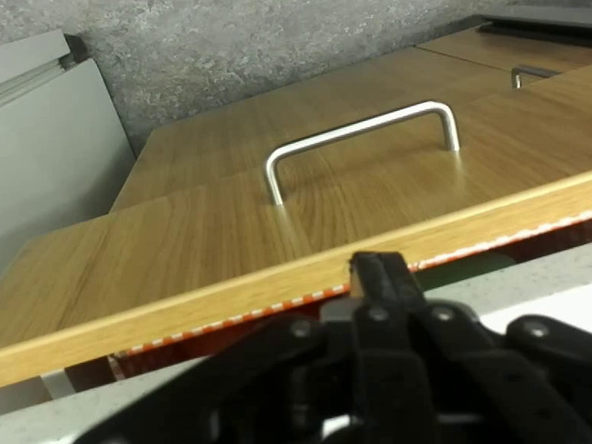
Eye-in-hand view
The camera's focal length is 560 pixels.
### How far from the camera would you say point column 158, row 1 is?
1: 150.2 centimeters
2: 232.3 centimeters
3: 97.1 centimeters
3: 97.1 centimeters

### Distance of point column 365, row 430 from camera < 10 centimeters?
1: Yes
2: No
1: Yes

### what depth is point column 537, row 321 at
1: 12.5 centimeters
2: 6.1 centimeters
1: 12.5 centimeters

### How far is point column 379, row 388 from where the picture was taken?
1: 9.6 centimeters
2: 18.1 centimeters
1: 9.6 centimeters

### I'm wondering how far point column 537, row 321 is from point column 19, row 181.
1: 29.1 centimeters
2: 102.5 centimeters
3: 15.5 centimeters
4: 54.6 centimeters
4: 54.6 centimeters

